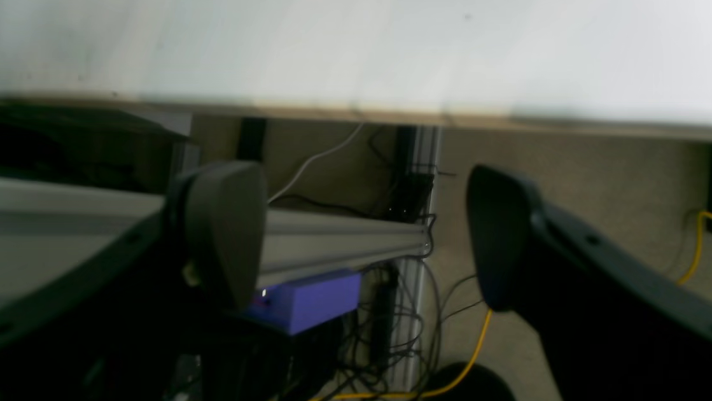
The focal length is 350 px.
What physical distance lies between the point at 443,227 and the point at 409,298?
0.650ft

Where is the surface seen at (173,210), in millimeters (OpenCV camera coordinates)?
(-38, 2, 73)

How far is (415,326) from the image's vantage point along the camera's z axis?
0.856 metres

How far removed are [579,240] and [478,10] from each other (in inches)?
4.10

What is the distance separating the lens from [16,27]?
0.253 meters

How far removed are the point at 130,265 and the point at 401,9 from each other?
135 mm

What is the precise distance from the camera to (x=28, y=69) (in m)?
0.246

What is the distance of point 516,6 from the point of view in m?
0.127

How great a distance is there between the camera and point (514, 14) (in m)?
0.127

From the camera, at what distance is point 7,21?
258 millimetres

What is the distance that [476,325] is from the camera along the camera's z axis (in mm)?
826

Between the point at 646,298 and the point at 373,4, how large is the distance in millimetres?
143

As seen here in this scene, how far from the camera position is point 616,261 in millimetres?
61

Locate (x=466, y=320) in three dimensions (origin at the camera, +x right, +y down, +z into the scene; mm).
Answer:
(266, 291, 832)

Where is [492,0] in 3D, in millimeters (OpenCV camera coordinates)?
(51, -75, 131)

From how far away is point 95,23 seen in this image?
0.723 ft

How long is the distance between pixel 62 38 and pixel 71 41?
0.011 m

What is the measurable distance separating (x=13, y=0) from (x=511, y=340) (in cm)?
95.7
